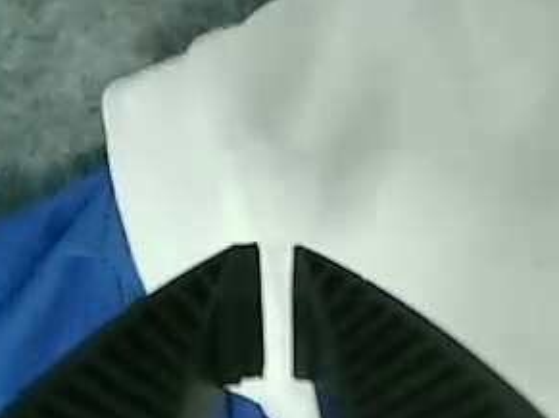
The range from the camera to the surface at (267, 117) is 17.7 cm.
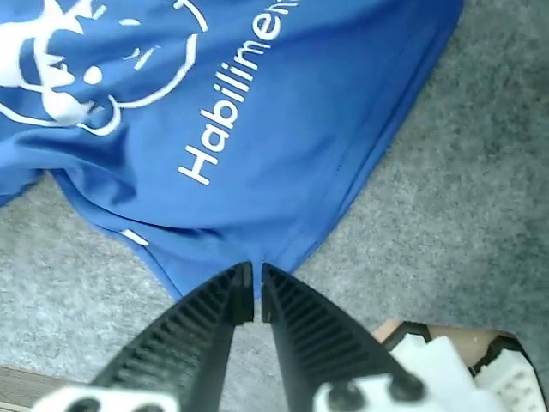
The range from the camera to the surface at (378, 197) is 21.6 cm.
